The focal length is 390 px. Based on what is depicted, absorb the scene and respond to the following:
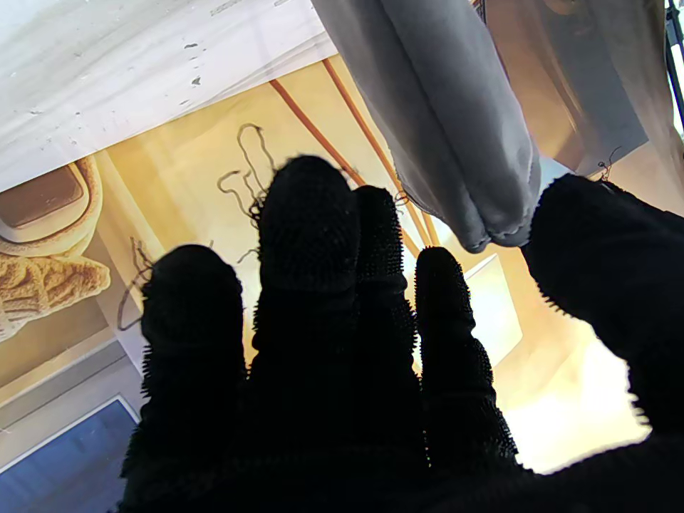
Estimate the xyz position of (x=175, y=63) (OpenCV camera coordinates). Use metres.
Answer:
(-0.140, -0.164, 0.341)

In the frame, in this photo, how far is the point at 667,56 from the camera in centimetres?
85.5

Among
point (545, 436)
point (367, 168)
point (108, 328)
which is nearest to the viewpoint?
point (108, 328)

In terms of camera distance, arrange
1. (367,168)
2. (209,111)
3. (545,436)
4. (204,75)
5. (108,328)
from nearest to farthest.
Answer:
1. (204,75)
2. (108,328)
3. (209,111)
4. (367,168)
5. (545,436)

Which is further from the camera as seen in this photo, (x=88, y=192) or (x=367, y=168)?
(x=367, y=168)

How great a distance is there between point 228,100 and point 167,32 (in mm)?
260

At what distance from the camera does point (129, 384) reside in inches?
18.75

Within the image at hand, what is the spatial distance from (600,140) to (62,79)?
901mm

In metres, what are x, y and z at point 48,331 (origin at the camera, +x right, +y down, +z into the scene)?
(-0.325, 0.083, 0.455)

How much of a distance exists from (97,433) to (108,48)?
0.418 metres

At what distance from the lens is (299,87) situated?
0.568m

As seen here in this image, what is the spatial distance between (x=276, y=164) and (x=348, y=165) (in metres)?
0.106

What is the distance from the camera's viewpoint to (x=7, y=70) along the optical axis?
0.774 feet

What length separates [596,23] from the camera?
0.794 metres

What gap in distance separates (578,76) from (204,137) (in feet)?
2.445

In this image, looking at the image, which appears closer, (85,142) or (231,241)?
(85,142)

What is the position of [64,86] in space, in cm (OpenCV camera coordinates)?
(-19.5, -12.0, 28.8)

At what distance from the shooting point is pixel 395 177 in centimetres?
60.4

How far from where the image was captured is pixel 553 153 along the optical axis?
729 mm

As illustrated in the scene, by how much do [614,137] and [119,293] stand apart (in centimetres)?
96.0

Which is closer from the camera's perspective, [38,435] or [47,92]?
[47,92]

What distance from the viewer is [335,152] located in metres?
0.577

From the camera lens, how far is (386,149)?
0.601 metres
